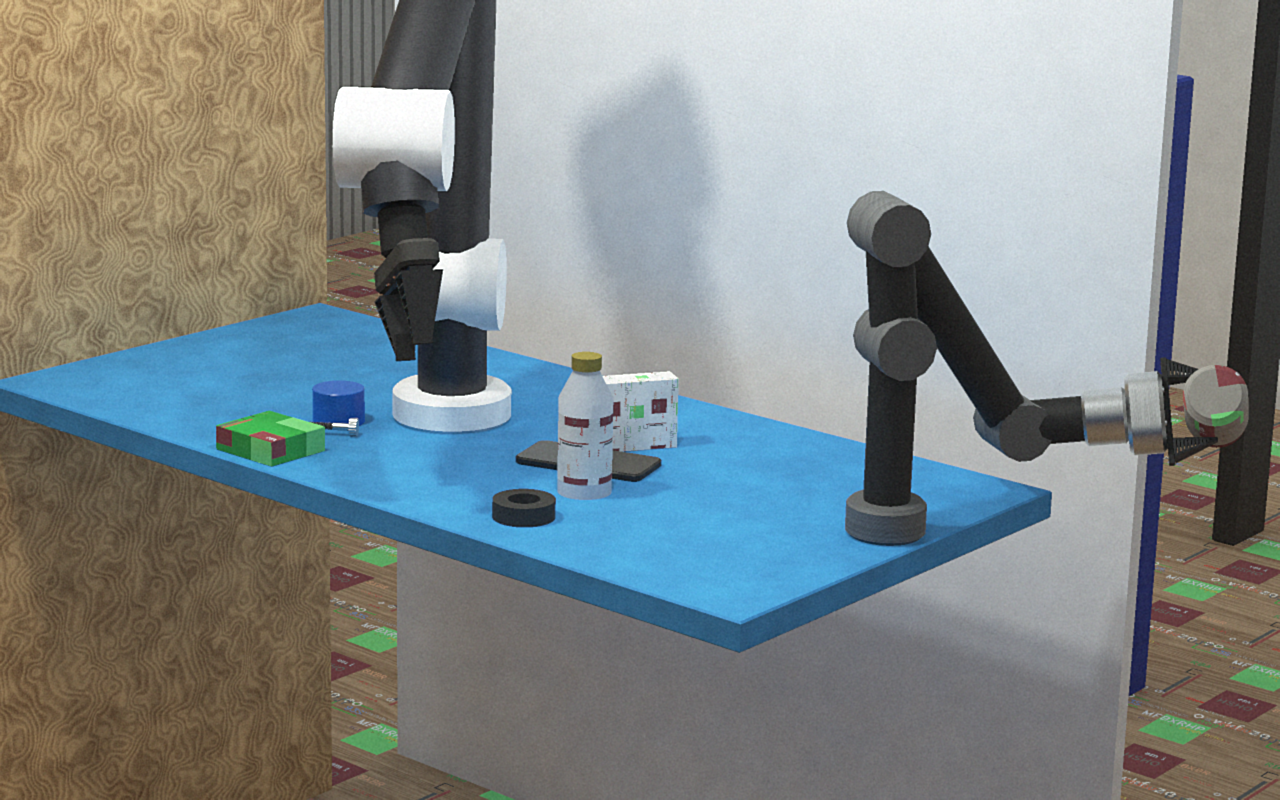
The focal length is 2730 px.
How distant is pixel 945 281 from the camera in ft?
8.457

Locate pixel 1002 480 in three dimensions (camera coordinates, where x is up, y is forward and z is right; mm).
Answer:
(-82, 2792, 371)

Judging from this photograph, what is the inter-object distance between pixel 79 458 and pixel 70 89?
17.02 inches

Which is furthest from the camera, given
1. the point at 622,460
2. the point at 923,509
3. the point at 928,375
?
the point at 928,375

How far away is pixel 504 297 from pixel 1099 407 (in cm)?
66.5

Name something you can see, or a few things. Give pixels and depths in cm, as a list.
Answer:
- jar (1216, 404): 264.6 cm

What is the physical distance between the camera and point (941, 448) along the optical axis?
3.032 meters

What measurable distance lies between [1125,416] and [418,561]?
123.7 cm

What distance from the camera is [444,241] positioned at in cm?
287.9

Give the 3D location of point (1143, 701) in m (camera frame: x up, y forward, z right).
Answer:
(-0.439, 3.974, 0.733)

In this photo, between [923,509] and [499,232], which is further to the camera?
[499,232]

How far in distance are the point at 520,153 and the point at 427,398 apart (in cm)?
54.9

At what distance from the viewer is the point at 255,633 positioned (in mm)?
3453

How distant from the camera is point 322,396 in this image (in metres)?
2.904

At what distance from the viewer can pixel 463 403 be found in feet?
9.499

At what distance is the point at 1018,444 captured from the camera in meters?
2.705

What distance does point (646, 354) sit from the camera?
10.796 feet

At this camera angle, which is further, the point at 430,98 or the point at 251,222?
the point at 251,222
